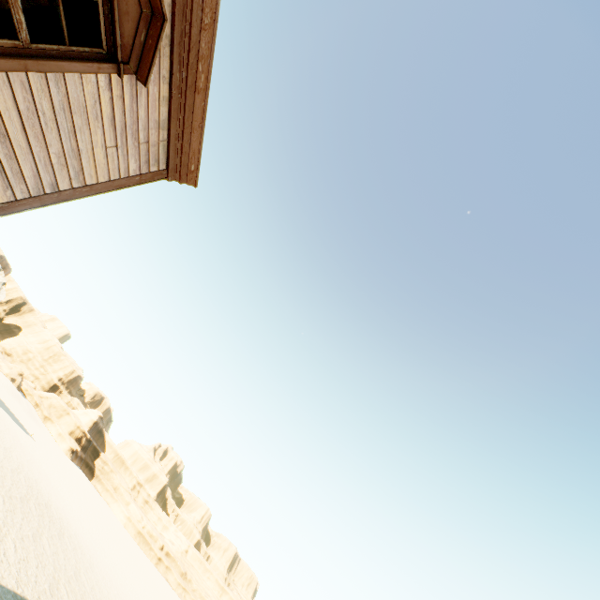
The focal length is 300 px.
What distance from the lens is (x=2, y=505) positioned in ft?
45.7

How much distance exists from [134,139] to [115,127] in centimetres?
32

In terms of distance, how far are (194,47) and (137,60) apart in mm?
756

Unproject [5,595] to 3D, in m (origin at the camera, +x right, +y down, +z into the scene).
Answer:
(-9.03, 9.06, 9.19)

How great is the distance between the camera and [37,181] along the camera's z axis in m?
3.71

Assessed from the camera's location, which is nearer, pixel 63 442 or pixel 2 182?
pixel 2 182

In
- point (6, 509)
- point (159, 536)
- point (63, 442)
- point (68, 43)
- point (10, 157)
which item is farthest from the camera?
point (159, 536)

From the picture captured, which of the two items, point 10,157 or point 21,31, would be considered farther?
point 10,157

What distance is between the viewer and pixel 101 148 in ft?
13.1

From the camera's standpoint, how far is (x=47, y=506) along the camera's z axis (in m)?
21.0

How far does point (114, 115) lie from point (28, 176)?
50.1 inches

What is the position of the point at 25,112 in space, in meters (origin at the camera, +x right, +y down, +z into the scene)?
(-2.90, -1.98, 3.17)

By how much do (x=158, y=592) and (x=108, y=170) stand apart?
61.5 metres

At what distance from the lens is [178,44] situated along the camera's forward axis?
374cm

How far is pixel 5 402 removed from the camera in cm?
3838

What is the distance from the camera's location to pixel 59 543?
17.7 m

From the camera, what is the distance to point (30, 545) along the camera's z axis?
13648 millimetres

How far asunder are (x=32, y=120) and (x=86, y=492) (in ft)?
218

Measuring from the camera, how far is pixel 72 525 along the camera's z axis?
2395 cm

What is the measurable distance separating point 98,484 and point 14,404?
41.8m

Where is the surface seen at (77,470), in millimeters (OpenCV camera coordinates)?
(-46595, 35609, 62781)

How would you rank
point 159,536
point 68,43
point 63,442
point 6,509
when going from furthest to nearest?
point 159,536, point 63,442, point 6,509, point 68,43

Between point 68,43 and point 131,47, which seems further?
point 131,47
